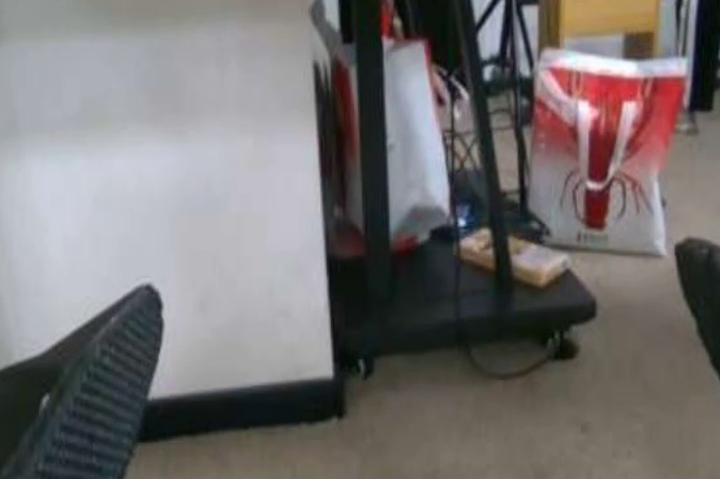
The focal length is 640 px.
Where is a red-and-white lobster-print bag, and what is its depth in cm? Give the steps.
Position in the image: (607, 111)
Endpoints: (533, 146), (667, 156)
Size in the image = √((667 - 533)² + (156 - 146)²) = 134 px
Physical size ≈ 26.5 cm
Distance from the camera = focal length · physical size / size in the image = 640 · 26.5 / 134 = 126.6 cm
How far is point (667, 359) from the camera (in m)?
1.02
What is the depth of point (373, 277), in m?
1.03
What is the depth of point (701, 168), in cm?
187.3
